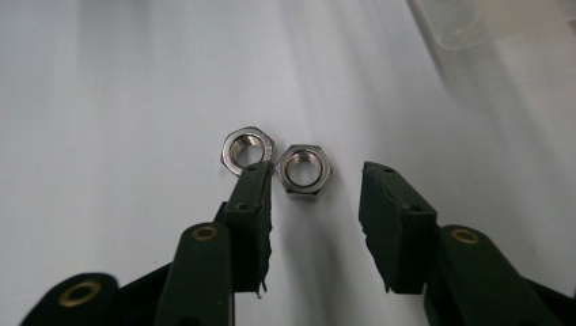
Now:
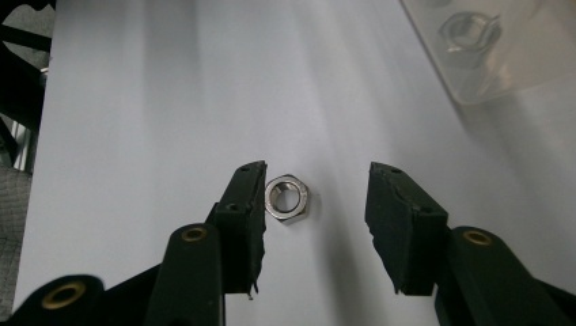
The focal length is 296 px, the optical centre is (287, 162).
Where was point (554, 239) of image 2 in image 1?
[524, 203]
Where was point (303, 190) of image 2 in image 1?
[268, 148]
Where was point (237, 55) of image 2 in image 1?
out of view
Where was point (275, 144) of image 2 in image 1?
[238, 100]
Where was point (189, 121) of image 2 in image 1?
[139, 71]
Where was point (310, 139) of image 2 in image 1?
[278, 95]
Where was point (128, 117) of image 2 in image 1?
[64, 63]
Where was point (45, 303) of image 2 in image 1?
on the gripper
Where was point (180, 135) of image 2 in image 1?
[127, 86]
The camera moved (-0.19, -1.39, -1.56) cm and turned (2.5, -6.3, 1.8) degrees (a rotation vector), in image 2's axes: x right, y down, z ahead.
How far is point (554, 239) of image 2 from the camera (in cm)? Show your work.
Match in image 1: (524, 203)
Lens distortion: small
Without the rotation = (524, 203) rotated by (-2.5, 6.3, -1.8) degrees = (586, 212)
Parallax in x = 586 − 554 = 32 px
Pixels from centre = 586 − 287 = 299 px
Depth = (focal length × move right − pixels from centre × move ahead) / parallax = (296 × (-0.19) − 299 × (-1.56)) / 32 = (-56.24 − (-466.44)) / 32 = 410.2 / 32 = 12.8 cm
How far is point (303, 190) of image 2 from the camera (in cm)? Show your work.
Match in image 1: (268, 148)
Lens distortion: small
Without the rotation = (268, 148) rotated by (-2.5, 6.3, -1.8) degrees = (300, 161)
Parallax in y = 161 − 190 = -29 px
Pixels from centre = 161 − 162 = -1 px
Depth = (focal length × move down − pixels from centre × move ahead) / parallax = (296 × (-1.39) − (-1) × (-1.56)) / (-29) = (-411.44 − 1.56) / (-29) = -413 / (-29) = 14.2 cm
